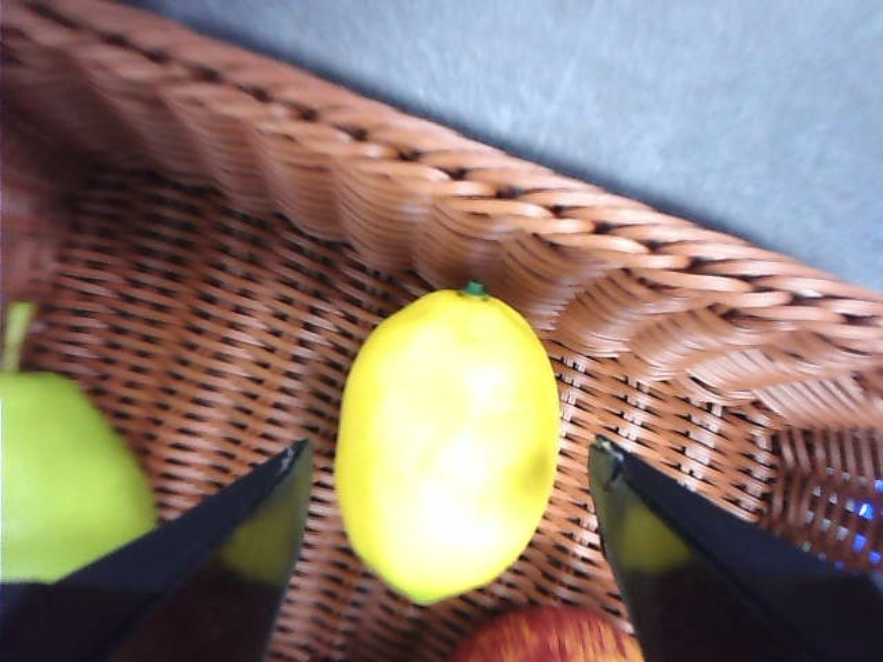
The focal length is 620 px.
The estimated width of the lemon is 5 centimetres.
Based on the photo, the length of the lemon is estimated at 8 centimetres.
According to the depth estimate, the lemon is 14 centimetres from the camera.
